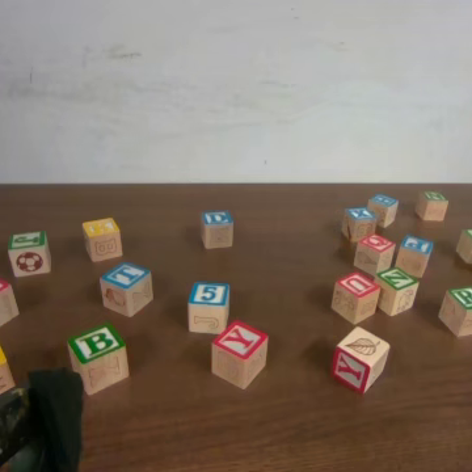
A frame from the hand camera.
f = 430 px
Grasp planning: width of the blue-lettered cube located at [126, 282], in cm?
approx. 4.0 centimeters
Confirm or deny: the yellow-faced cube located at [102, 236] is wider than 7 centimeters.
nope
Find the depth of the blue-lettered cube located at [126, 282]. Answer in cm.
approx. 35.3 centimeters
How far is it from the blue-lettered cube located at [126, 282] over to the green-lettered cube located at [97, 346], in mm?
approx. 74 millimeters
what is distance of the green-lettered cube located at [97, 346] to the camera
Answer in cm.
approx. 29.0 centimeters
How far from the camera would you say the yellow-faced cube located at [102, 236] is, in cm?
approx. 41.9 centimeters
